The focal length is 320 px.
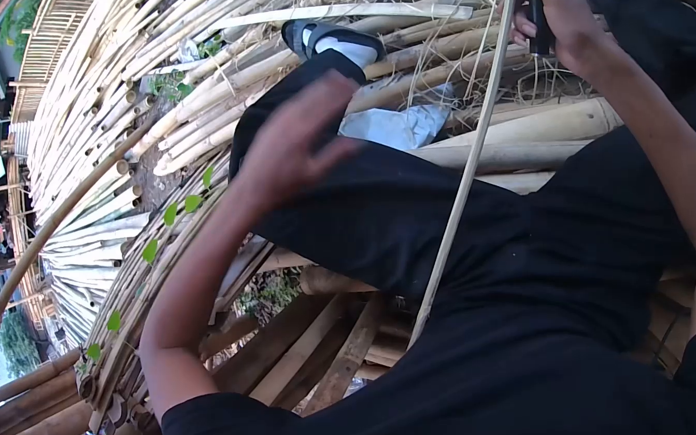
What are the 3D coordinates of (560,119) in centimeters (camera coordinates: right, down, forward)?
(34.1, -16.9, 41.8)

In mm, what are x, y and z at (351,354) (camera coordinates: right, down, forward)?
(4, 252, 549)

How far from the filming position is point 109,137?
171.5 cm

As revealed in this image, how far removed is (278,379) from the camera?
0.52 m

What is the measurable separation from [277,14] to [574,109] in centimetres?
86.9

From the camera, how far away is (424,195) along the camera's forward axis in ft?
1.27

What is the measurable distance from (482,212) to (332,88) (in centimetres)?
23.5

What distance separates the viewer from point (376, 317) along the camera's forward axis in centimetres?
67.0

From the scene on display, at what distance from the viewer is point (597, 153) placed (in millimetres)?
313

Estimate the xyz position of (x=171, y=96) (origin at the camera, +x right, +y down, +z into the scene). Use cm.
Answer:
(-96.1, -66.4, 144.8)

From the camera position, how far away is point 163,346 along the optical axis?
291 millimetres

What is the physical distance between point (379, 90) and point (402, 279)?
1.635ft

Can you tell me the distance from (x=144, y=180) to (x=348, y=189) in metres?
1.84

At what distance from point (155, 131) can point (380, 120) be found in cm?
122.3

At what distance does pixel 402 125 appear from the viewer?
661mm

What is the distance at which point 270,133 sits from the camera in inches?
13.54

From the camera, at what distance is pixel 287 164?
13.27 inches

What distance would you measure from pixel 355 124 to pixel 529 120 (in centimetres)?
37.2
